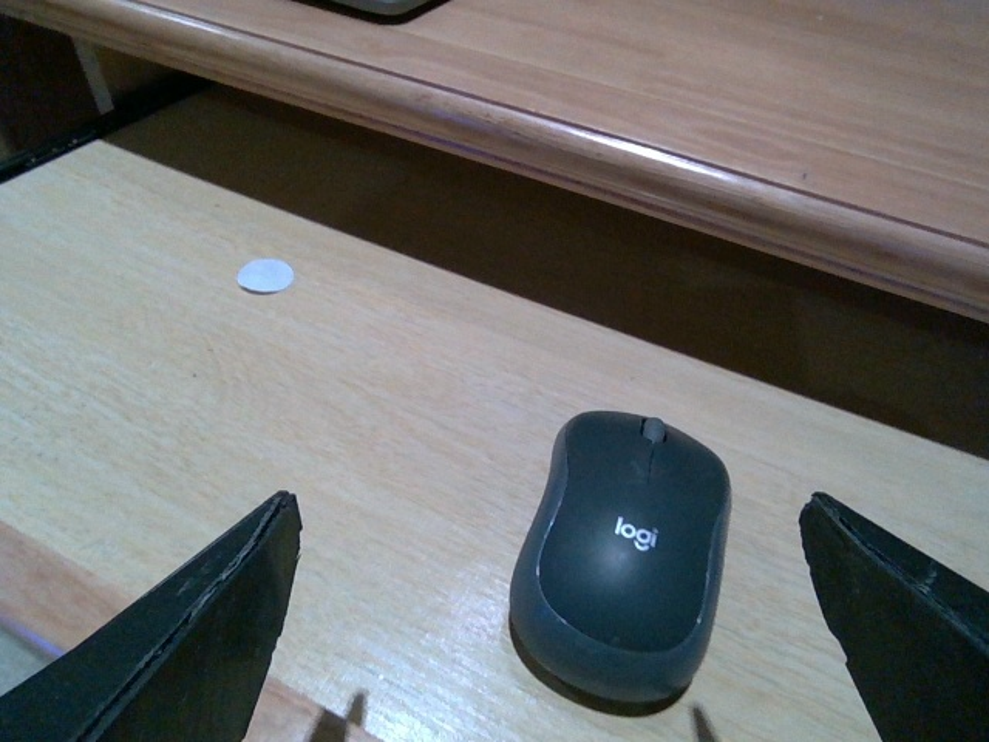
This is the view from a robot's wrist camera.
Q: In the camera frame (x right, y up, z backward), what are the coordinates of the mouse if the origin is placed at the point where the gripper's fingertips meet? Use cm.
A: (2.3, -3.0, -5.9)
